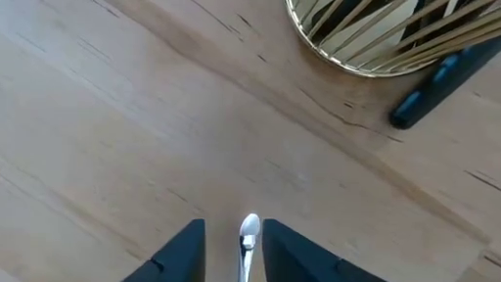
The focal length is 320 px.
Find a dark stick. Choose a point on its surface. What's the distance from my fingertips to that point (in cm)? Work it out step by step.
Where the fingertips would meet: at (240, 231), depth ≈ 10.9 cm
Dark stick: at (438, 83), depth ≈ 11.7 cm
Ahead = object depth − fingertip depth = 11.7 − 10.9 = 0.8 cm
Right of the fingertips ≈ 7.5 cm
Down from the fingertips ≈ -5.4 cm
Straight-line distance = √(ahead² + right² + down²) = √(0.8² + 7.5² + (-5.4)²) = 9.3 cm
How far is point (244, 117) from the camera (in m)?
0.12
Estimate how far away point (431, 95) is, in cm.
11.8
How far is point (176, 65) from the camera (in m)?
0.12
